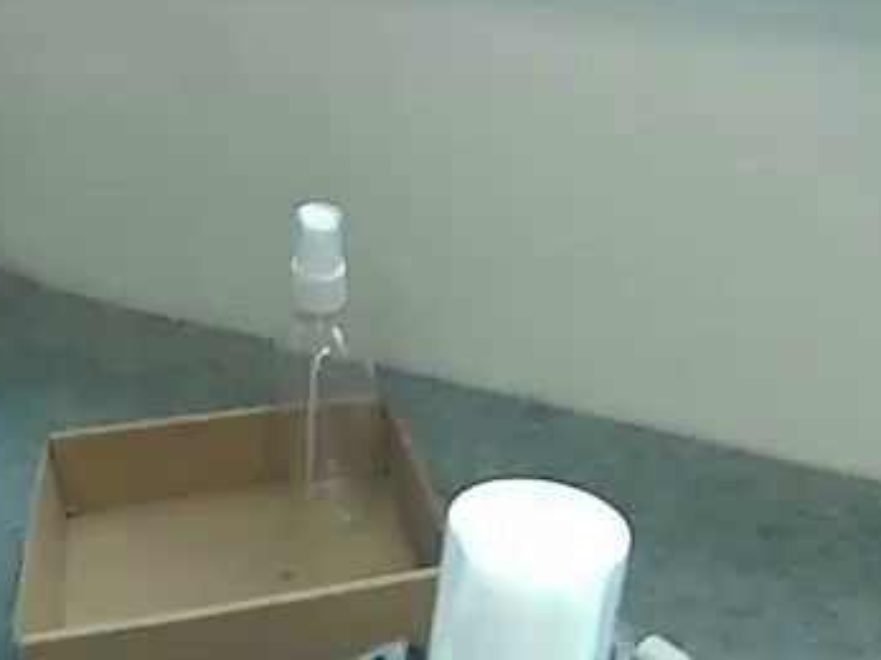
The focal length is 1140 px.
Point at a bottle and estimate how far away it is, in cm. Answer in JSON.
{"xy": [338, 453], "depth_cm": 52.4}
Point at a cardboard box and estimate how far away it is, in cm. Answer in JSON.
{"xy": [181, 580], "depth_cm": 48.2}
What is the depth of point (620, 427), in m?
0.600
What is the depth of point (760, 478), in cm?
55.8
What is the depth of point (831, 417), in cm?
55.6
